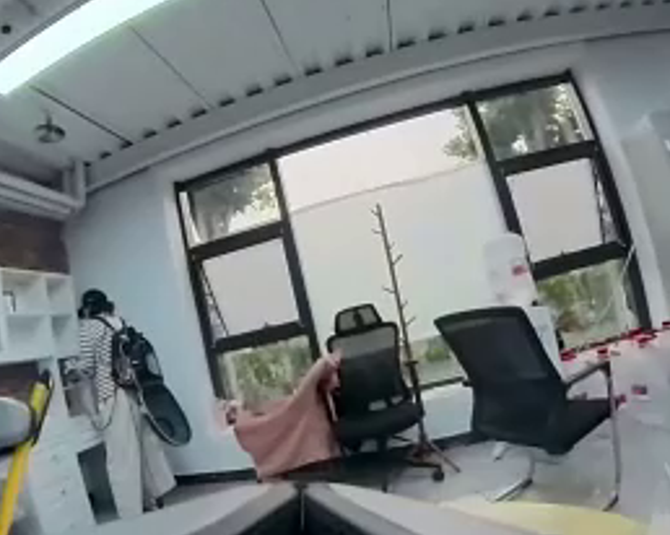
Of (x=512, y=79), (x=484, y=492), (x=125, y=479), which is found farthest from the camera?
(x=512, y=79)

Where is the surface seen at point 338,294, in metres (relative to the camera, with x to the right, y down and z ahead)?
(0.034, 0.219, 3.155)

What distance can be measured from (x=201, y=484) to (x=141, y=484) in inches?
25.16

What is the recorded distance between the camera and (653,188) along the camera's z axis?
7.751 ft

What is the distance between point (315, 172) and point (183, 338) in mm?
1789

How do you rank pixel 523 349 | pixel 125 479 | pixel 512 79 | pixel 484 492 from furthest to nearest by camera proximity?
pixel 512 79, pixel 125 479, pixel 484 492, pixel 523 349

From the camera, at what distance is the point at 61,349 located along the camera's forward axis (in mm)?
2642

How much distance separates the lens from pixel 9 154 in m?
2.609

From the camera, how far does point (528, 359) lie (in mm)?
1394

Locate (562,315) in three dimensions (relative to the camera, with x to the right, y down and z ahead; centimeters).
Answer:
(182.5, 36.1, 293.8)

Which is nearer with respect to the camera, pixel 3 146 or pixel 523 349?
pixel 523 349

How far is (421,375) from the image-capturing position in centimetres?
302.4

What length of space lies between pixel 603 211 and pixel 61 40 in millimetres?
3804

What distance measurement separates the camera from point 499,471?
2.070 m

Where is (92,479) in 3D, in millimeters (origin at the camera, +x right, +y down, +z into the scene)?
(-1923, 1686, 2517)

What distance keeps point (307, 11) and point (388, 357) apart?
7.696 feet

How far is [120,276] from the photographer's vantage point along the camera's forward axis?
3187 mm

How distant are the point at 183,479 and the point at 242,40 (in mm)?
3435

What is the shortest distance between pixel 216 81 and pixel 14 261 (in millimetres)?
2236

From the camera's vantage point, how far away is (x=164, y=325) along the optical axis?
121.37 inches

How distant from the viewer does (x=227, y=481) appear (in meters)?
2.838

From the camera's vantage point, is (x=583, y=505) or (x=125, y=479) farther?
(x=125, y=479)

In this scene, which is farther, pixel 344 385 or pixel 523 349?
pixel 344 385
